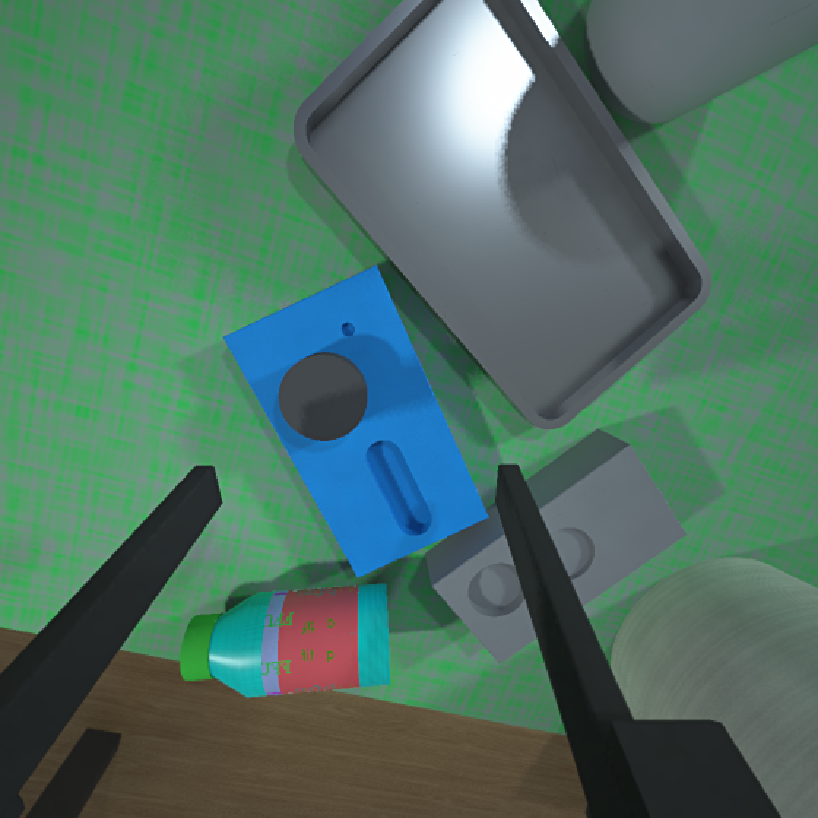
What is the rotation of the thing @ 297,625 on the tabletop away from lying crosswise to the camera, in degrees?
1
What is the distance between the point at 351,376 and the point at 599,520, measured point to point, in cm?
15
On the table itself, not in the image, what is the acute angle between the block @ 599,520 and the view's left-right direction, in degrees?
37
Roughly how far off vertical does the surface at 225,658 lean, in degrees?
53
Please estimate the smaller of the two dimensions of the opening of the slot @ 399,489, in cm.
2
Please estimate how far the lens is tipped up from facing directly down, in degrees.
14
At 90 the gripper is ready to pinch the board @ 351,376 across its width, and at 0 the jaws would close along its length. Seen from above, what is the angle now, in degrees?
66
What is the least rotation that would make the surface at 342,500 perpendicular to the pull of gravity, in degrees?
0
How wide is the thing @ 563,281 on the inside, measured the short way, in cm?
11
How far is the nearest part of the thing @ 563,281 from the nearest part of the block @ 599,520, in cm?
2
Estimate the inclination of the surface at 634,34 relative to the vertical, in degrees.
4
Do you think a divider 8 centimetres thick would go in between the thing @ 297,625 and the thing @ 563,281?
yes
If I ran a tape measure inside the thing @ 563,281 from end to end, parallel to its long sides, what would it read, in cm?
18
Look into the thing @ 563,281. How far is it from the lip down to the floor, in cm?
1
